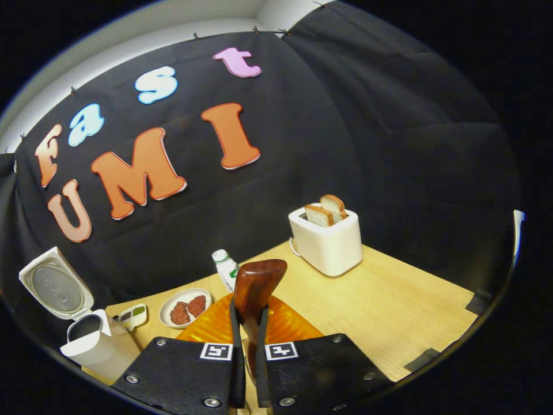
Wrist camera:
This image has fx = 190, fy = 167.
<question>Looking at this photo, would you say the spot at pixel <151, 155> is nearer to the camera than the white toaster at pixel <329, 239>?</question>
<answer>no</answer>
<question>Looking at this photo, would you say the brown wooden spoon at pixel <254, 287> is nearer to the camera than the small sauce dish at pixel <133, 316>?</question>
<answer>yes</answer>
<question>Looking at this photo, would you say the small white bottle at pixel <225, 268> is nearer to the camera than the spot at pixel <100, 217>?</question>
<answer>yes</answer>
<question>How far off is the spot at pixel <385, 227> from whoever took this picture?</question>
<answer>80.7 centimeters</answer>
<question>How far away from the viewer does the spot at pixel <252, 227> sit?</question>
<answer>74.3 centimeters</answer>
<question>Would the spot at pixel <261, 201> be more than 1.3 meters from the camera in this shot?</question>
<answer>no</answer>
